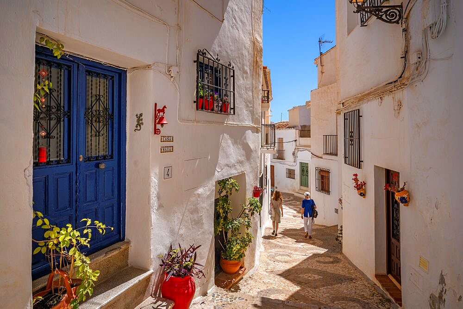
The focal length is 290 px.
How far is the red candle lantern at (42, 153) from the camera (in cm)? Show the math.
Edges: (42, 146), (42, 163)
Real size ≈ 16.2 cm
Apparent size = 163 − 146 = 17 px
Distance = focal length × real size / apparent size = 290 × 16.2 / 17 = 276.4 cm
